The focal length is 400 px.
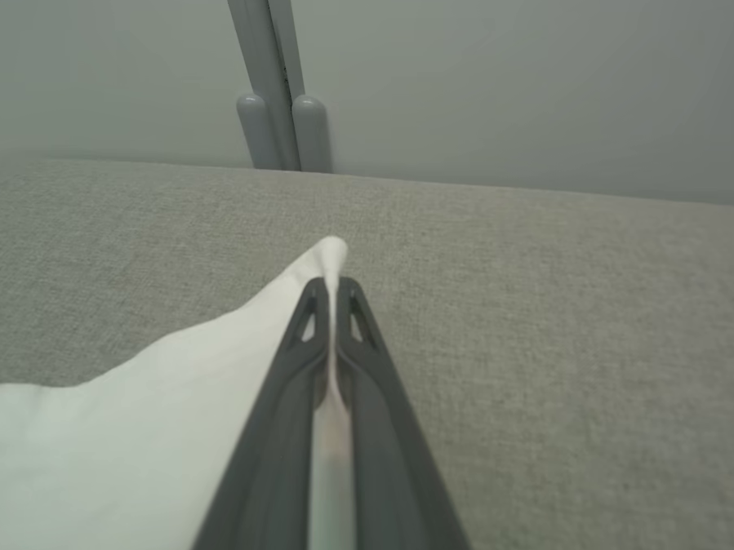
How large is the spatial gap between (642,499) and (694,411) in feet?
0.131

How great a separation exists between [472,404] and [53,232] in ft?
0.687

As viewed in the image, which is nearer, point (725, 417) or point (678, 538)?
point (678, 538)

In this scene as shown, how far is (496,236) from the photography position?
0.195m

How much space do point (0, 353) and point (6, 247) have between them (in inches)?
2.64

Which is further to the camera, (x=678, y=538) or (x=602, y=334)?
(x=602, y=334)

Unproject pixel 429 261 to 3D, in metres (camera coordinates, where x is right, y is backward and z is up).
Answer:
(0.028, -0.182, 0.006)

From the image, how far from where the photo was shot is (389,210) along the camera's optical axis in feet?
0.673

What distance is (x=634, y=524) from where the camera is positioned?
0.387ft

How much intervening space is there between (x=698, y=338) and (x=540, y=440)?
8.3 cm

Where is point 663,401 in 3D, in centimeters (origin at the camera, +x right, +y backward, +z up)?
(10.1, -14.2, -4.3)

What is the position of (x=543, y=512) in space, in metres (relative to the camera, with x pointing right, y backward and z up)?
(0.051, -0.119, -0.069)

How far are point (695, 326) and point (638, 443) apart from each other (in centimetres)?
6.2

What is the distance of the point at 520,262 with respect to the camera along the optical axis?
18.4 centimetres

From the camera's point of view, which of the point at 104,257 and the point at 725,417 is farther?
the point at 104,257

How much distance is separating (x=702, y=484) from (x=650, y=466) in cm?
1.5

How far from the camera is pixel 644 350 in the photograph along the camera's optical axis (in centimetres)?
15.6

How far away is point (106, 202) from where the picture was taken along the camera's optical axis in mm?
203

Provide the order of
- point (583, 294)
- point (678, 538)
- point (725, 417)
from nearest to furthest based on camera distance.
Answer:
point (678, 538), point (725, 417), point (583, 294)

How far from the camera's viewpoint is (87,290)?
0.163 meters

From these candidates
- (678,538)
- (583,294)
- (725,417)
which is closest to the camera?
(678,538)

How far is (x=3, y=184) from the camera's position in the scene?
215mm

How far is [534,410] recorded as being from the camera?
138mm
